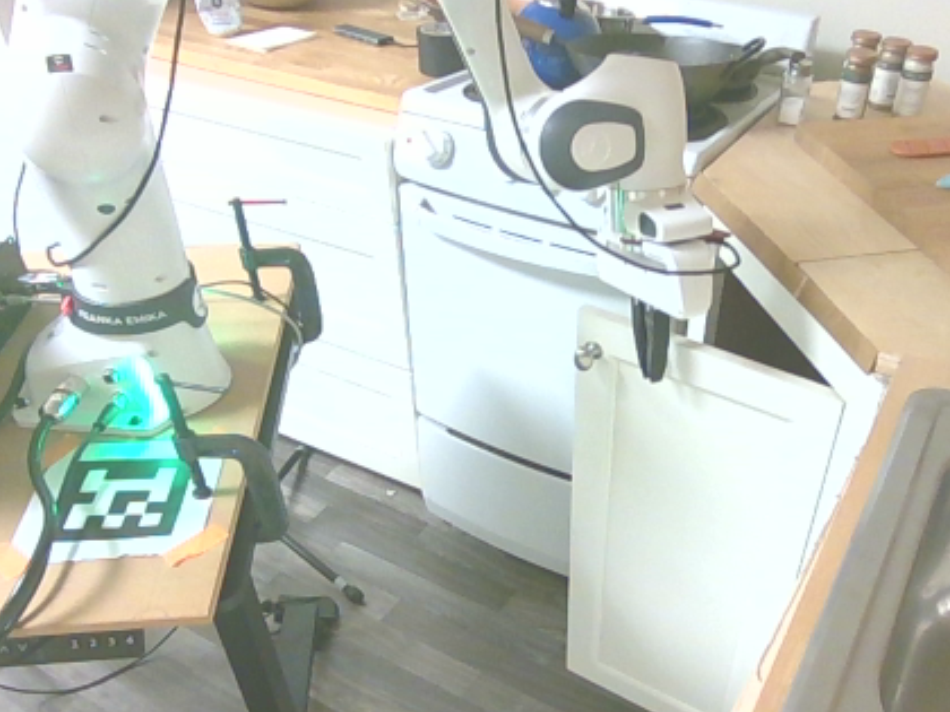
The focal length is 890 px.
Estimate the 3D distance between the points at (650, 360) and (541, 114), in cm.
30.1
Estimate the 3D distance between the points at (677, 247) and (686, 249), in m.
0.010
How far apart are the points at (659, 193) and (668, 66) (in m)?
0.122
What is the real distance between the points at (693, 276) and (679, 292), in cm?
2.1
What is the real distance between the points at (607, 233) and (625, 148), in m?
0.178
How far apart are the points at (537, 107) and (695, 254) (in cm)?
21.3
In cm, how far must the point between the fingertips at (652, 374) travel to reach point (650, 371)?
1.4
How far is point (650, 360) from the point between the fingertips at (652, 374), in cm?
2.7
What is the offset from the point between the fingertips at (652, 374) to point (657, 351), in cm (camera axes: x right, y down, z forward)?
0.3, -2.5, -2.4
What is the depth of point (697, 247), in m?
0.900
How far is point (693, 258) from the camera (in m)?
0.896
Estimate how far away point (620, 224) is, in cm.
94.1
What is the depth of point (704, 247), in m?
0.903
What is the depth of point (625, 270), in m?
1.005
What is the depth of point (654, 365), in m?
1.022
